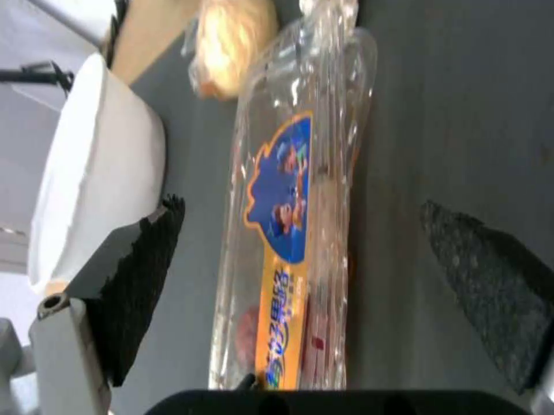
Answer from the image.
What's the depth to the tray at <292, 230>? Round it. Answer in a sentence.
The tray at <292, 230> sits 7 inches from the camera.

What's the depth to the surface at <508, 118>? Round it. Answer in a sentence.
The surface at <508, 118> sits 6 inches from the camera.

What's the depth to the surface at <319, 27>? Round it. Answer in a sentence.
The surface at <319, 27> sits 8 inches from the camera.

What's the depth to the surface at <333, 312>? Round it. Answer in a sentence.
The surface at <333, 312> sits 6 inches from the camera.

